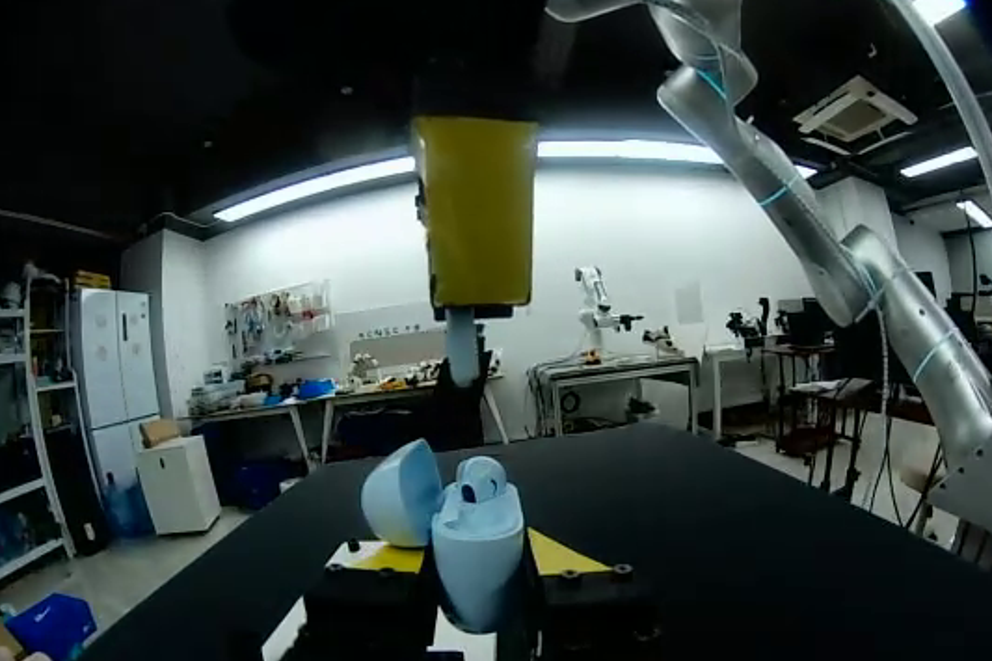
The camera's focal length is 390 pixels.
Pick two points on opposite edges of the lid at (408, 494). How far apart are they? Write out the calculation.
Actual size ≈ 2.3 cm
Edge pixels: (361, 494), (440, 494)
Size in the image = 440 - 361 = 79 px
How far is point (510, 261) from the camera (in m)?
0.073
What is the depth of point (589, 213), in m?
3.040
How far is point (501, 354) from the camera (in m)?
3.106
